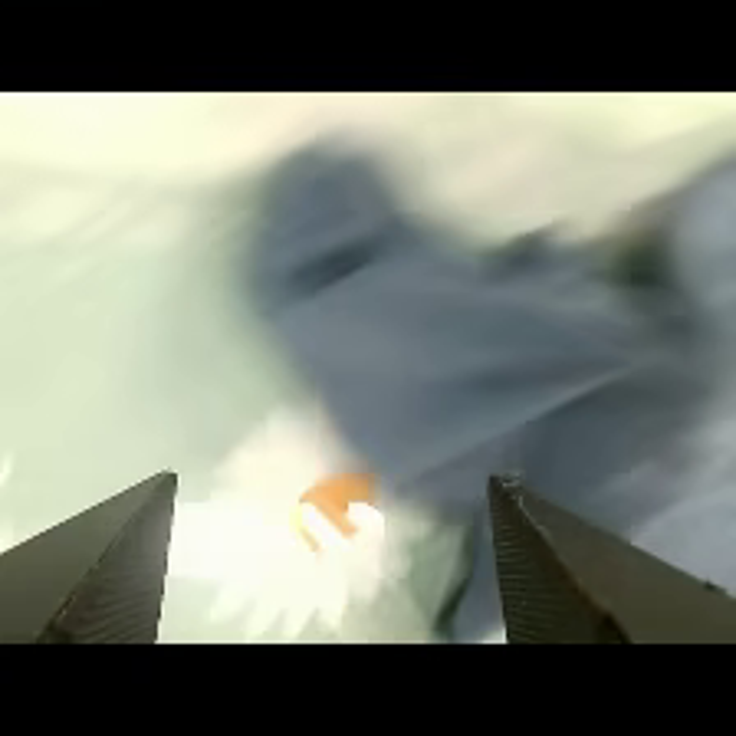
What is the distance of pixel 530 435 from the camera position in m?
0.38

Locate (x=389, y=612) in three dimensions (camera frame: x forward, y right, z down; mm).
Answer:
(370, 22, 109)

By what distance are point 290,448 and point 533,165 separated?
151 mm

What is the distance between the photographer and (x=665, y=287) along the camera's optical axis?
1.309 feet

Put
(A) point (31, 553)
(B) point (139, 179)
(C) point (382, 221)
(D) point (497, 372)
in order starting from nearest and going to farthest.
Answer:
(A) point (31, 553) < (B) point (139, 179) < (C) point (382, 221) < (D) point (497, 372)

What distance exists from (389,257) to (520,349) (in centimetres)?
9.1

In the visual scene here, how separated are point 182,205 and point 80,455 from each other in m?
0.09

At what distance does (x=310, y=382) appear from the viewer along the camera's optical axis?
29.8 centimetres

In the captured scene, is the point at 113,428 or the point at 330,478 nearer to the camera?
the point at 113,428

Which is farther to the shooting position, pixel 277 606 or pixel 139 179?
pixel 277 606

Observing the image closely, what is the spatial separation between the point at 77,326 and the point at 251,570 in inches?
4.89

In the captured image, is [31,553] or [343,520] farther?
[343,520]

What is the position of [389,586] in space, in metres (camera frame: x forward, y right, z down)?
(0.363, 0.022, 0.095)

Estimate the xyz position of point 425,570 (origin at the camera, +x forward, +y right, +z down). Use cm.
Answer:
(37.3, 3.9, 9.0)

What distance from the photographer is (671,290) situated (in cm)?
40.3

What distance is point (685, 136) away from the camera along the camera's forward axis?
0.36 m

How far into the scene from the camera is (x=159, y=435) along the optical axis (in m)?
0.27

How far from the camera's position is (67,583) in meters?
0.08

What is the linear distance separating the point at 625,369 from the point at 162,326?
9.90 inches

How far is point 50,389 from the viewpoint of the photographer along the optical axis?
9.59 inches

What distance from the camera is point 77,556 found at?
88 mm

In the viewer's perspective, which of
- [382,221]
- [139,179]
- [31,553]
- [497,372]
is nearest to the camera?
[31,553]

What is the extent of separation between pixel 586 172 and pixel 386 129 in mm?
108
